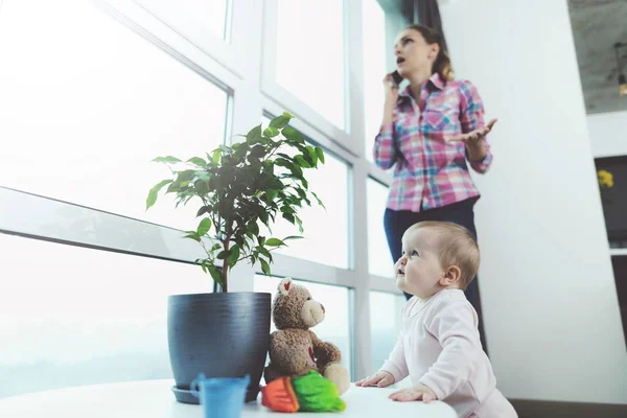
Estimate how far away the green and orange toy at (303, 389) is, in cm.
63.1
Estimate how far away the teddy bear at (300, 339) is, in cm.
76.6
